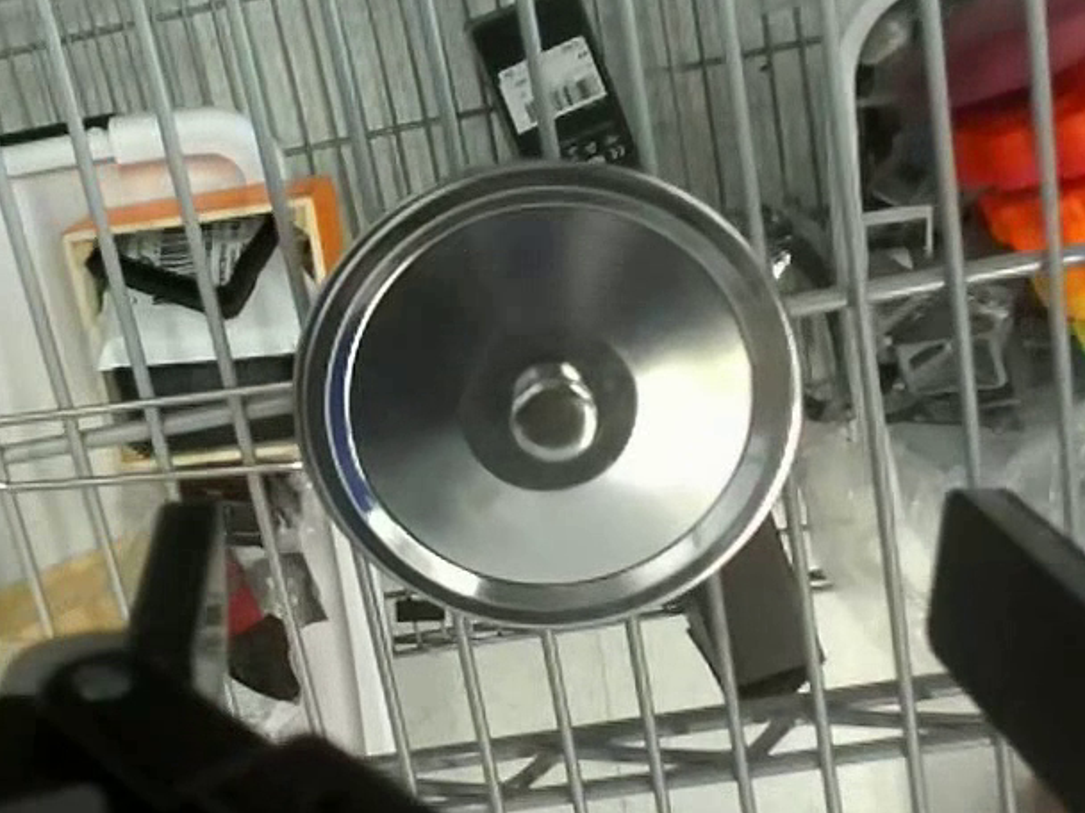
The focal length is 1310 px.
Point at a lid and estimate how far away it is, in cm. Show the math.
Position in the image: (548, 300)
Opposite edges: (295, 395), (798, 395)
Size in pixels = 798 - 295 = 503 px
True size ~ 10.8 cm
Depth = focal length * true size / size in pixels = 1310 * 10.8 / 503 = 28.1 cm
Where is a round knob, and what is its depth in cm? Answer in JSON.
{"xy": [554, 410], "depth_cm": 28.1}
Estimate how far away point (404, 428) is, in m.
0.29
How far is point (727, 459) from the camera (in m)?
0.28
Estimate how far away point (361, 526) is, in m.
0.29
